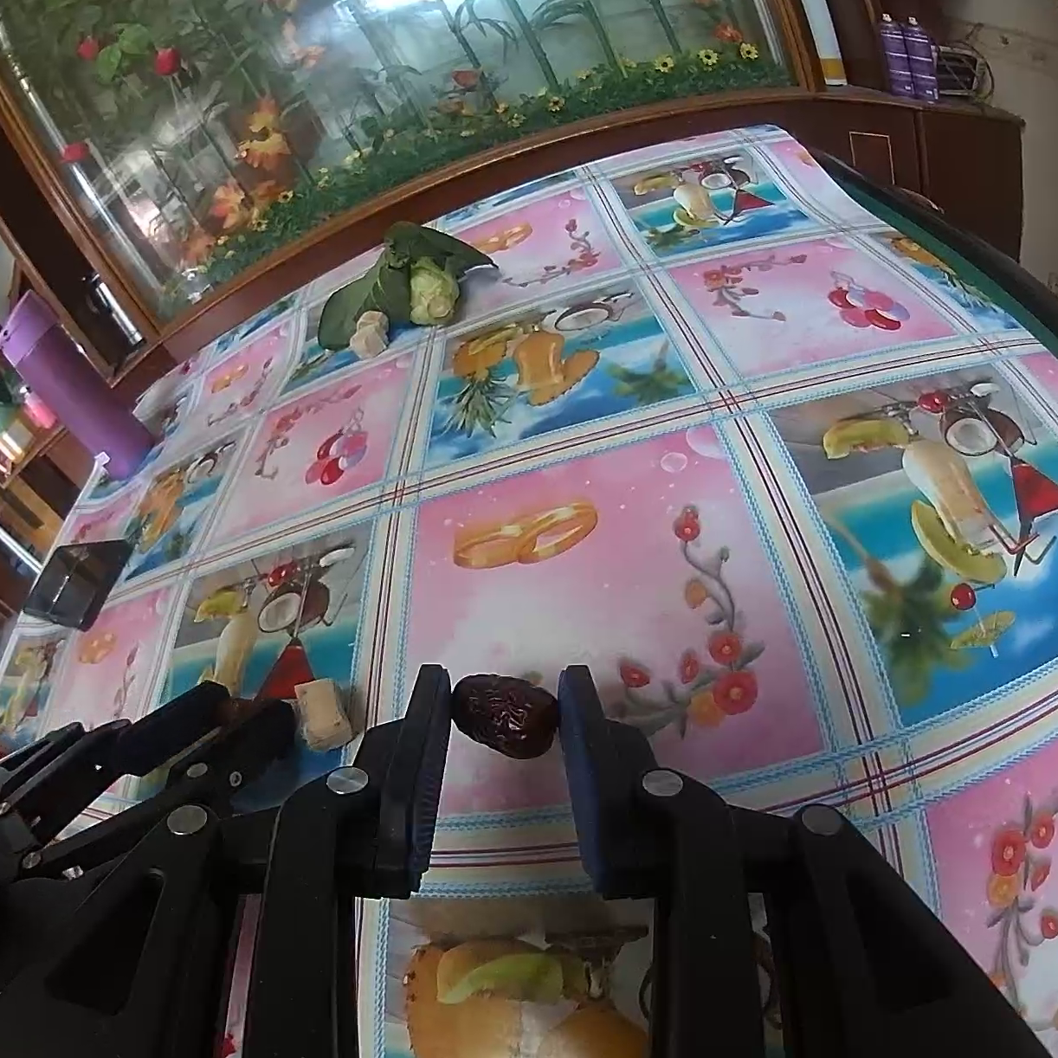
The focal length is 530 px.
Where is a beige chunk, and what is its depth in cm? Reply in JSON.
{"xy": [326, 729], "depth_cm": 15.6}
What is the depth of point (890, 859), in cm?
8.4
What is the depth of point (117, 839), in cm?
9.4
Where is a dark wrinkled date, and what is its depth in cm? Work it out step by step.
Position in the image: (504, 713)
Edges: (490, 747), (517, 679)
Apparent size = √((517 − 490)² + (747 − 679)²) = 73 px
True size ≈ 1.7 cm
Depth = focal length × true size / apparent size = 530 × 1.7 / 73 = 12.3 cm
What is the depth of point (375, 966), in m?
0.11
